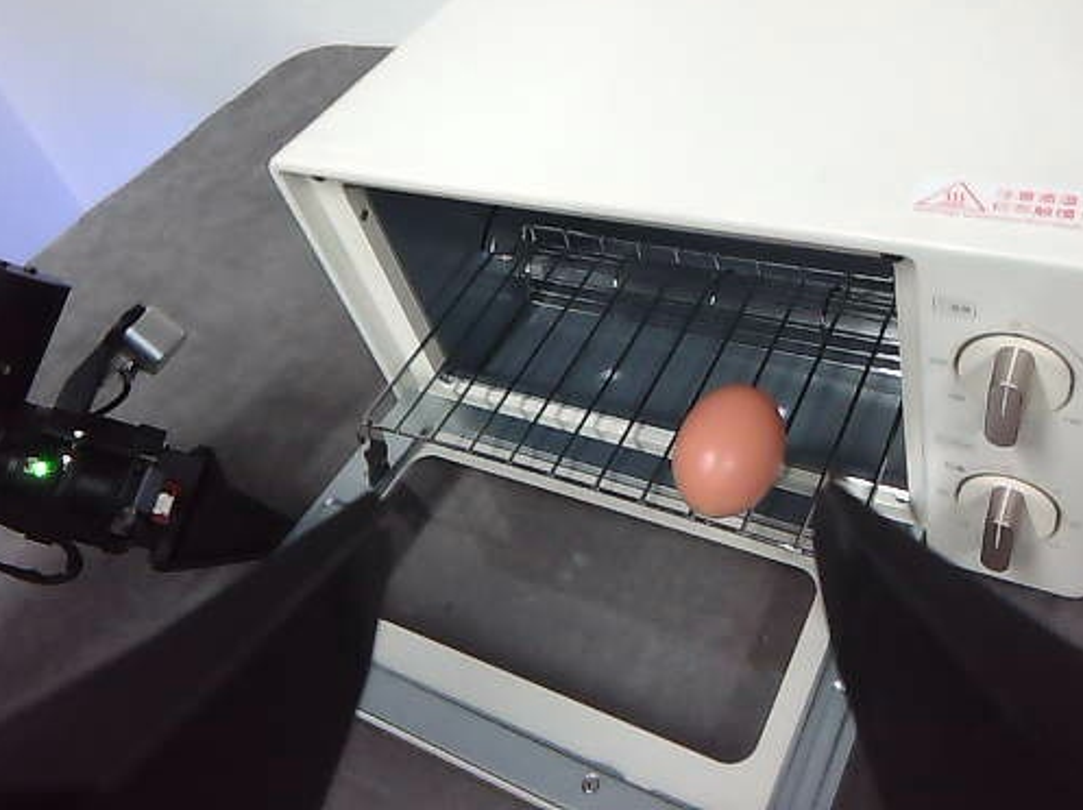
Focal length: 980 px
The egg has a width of 45 mm.
